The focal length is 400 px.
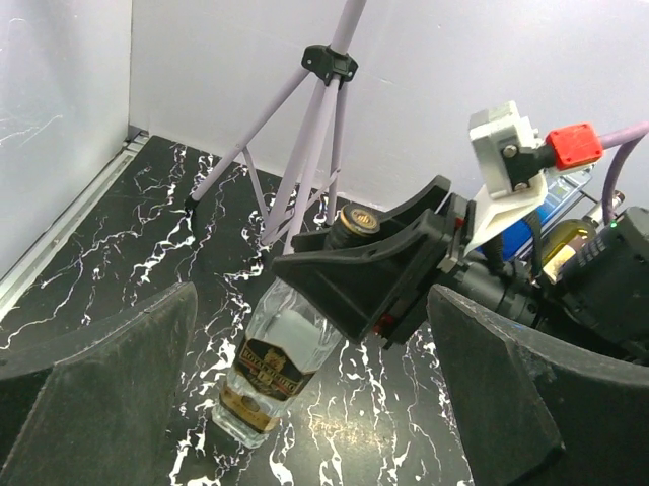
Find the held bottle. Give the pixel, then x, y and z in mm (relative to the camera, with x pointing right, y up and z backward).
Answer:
(272, 367), at (-35, -94, -307)

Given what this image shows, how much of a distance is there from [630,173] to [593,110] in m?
0.167

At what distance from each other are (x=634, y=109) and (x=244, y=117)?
2.250 ft

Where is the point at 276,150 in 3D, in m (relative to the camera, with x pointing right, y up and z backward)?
(-0.078, 0.183, -0.759)

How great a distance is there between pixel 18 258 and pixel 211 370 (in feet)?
0.945

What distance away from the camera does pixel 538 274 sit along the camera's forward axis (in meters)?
0.237

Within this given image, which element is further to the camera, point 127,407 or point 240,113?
point 240,113

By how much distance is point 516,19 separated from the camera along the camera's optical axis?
608mm

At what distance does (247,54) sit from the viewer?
0.654m

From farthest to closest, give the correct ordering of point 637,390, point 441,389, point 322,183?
point 322,183, point 441,389, point 637,390

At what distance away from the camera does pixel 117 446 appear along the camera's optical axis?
82 mm

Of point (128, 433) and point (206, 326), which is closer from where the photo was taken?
point (128, 433)

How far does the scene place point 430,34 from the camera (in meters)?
0.626

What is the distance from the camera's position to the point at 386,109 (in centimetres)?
70.4

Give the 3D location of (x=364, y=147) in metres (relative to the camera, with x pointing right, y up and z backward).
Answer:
(0.090, 0.187, -0.750)

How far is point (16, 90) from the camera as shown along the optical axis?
1.332 ft

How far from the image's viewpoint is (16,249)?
0.487 meters

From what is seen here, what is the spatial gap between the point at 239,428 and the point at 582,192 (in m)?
0.705
